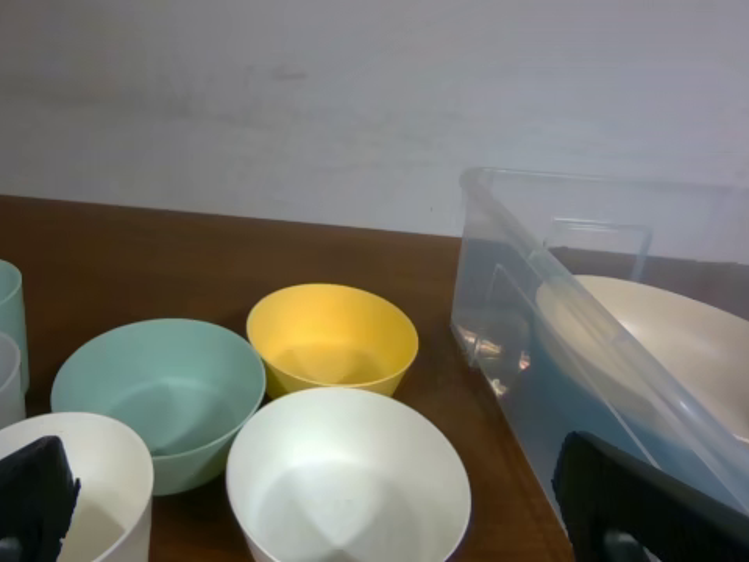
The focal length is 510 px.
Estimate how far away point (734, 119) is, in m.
0.558
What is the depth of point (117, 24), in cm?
52.2
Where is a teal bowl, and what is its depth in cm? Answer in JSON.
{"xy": [167, 375], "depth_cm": 34.8}
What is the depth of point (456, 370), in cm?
40.3
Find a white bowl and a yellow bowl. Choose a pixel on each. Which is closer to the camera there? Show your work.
White bowl: at (351, 489), depth ≈ 28.7 cm
Yellow bowl: at (334, 337), depth ≈ 40.9 cm
Comparison: 28.7 < 40.9
Closer to the camera: white bowl
